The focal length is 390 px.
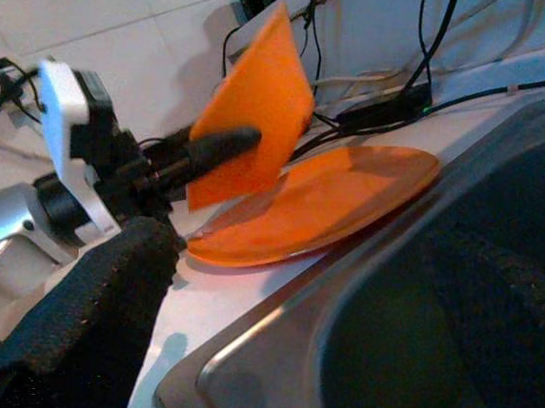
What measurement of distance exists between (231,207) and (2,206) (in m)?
0.251

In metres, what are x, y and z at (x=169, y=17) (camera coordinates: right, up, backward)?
(-0.216, 0.391, -0.794)

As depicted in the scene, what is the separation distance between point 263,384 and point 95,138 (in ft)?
0.481

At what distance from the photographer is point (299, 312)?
0.701ft

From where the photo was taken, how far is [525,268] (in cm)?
7.3

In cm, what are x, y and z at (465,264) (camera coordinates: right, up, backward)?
(4.2, -1.3, -8.2)

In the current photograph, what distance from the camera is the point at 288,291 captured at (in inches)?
9.30

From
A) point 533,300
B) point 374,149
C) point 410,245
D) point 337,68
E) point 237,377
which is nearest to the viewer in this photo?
point 533,300

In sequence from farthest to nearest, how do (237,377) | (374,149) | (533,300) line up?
(374,149), (237,377), (533,300)

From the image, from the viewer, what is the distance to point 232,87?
261 mm

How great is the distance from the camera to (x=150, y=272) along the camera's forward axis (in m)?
0.084

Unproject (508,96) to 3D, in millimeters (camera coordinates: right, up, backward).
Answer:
(259, 118, -409)

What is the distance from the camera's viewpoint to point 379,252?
24.5 centimetres

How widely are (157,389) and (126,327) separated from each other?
149 mm

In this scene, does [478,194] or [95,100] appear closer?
[95,100]

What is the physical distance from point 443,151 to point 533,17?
0.180 m

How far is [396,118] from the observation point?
51.0 centimetres

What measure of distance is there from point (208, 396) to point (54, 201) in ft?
0.484

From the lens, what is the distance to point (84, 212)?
0.763ft

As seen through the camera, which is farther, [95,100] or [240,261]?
[240,261]

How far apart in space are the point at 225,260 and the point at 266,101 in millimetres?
124

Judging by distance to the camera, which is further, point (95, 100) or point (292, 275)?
point (292, 275)

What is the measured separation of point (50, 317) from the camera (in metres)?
0.062
